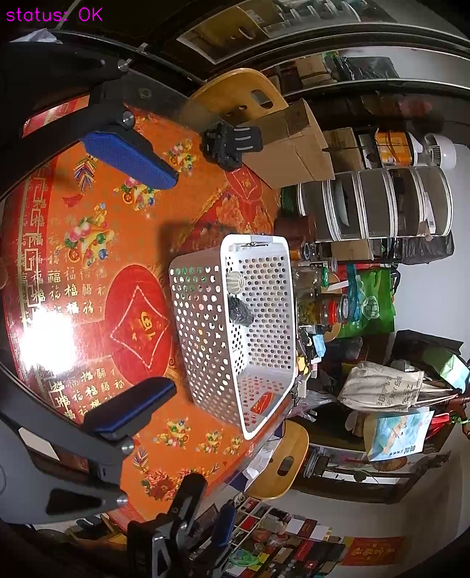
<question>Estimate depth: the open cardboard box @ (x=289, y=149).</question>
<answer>Approx. 43.1 centimeters</answer>
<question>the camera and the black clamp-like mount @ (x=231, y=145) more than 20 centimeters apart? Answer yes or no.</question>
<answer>Yes</answer>
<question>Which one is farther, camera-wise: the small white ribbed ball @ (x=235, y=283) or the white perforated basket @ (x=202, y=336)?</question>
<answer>The small white ribbed ball</answer>
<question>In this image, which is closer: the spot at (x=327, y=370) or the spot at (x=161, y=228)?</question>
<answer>The spot at (x=161, y=228)</answer>
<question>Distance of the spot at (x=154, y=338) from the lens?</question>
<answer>Approx. 30.8 centimeters</answer>
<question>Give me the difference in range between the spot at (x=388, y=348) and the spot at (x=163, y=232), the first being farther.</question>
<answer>Approx. 93.6 centimeters</answer>
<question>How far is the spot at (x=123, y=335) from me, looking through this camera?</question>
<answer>Approx. 26.3 centimeters</answer>
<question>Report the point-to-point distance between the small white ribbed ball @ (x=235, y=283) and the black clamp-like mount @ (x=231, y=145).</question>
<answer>Approx. 27.8 centimeters</answer>
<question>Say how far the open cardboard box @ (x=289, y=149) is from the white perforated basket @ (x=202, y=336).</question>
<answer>Approx. 43.4 centimeters</answer>
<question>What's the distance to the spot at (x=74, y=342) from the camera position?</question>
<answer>Approx. 20.4 centimeters</answer>
